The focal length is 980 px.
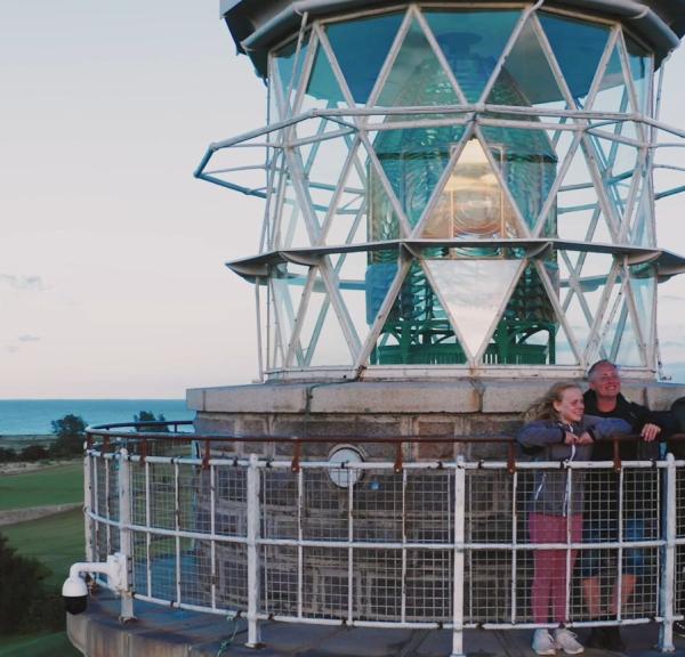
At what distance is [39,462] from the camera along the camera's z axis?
159ft

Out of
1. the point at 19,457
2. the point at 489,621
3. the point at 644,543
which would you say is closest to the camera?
the point at 644,543

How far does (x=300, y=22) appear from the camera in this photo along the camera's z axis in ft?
30.9

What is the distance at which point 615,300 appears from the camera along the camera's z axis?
916 cm

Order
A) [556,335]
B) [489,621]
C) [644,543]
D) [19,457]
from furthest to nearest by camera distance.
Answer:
[19,457]
[556,335]
[489,621]
[644,543]

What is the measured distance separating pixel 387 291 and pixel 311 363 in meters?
1.02

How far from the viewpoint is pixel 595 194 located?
30.0ft

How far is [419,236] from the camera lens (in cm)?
859

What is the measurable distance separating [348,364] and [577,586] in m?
3.05

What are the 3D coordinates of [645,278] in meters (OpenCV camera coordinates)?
(2.94, -0.48, 9.54)

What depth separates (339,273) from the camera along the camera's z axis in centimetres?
904

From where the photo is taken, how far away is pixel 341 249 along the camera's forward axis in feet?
29.0

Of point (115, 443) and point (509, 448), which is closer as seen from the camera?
point (509, 448)

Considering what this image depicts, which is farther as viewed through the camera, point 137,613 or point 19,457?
point 19,457

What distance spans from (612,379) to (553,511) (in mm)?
1045

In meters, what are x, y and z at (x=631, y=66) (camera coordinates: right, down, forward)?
(2.85, -2.58, 9.70)

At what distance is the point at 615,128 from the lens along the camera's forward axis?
9375mm

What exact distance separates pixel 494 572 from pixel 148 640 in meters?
2.63

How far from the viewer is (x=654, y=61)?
10.3m

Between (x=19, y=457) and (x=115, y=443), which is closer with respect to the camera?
(x=115, y=443)

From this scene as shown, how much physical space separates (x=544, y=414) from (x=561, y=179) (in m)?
2.93

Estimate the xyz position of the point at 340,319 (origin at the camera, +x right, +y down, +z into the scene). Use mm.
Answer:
(-16, -78, 8898)

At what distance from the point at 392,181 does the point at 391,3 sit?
1.59m
